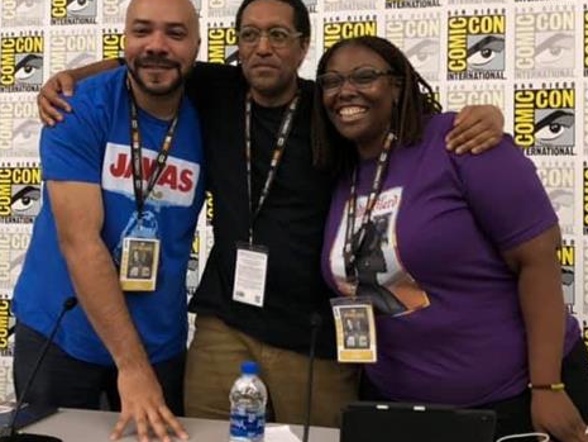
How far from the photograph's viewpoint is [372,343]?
1603 mm

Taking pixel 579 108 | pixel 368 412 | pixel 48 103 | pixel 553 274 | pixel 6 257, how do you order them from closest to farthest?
pixel 368 412 → pixel 553 274 → pixel 48 103 → pixel 579 108 → pixel 6 257

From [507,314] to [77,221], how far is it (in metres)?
1.02

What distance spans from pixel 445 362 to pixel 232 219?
681mm

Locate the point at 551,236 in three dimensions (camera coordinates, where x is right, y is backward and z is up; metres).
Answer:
(0.57, -1.55, -0.03)

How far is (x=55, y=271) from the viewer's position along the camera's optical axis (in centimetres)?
187

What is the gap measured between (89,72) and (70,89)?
0.21m

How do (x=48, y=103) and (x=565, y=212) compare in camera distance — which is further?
(x=565, y=212)

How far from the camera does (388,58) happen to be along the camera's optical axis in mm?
1738

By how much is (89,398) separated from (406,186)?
101 cm

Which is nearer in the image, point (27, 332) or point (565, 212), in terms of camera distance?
point (27, 332)

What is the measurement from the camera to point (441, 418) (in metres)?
1.17

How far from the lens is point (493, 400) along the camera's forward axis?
156 cm

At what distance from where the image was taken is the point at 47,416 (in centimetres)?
168

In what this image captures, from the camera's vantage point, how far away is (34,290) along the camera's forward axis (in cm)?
190

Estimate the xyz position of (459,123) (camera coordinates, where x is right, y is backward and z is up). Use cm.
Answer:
(39, -163, 23)

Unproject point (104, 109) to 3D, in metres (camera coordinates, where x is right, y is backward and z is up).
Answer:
(-0.50, -1.82, 0.29)

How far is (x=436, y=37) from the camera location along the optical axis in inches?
106

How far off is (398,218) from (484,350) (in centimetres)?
34

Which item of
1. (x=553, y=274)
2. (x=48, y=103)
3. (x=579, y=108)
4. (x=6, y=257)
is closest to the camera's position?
(x=553, y=274)

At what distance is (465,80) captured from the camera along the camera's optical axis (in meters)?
2.68

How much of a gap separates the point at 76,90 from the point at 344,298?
90 centimetres
